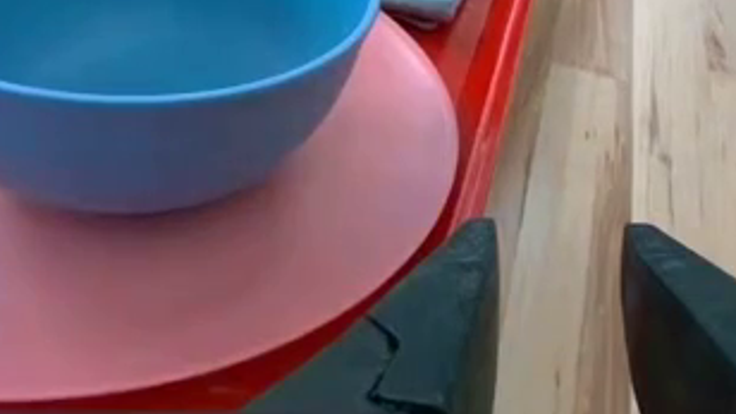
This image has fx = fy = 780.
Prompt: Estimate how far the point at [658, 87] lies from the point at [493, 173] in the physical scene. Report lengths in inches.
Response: 5.8 in.

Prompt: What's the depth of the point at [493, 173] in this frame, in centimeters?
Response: 28.9 cm.

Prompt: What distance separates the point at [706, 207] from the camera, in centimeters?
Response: 31.5 cm.

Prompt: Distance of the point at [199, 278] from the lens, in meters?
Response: 0.243 m.

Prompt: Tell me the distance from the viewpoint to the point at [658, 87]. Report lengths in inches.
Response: 15.0 in.

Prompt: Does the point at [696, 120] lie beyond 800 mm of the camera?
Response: No.

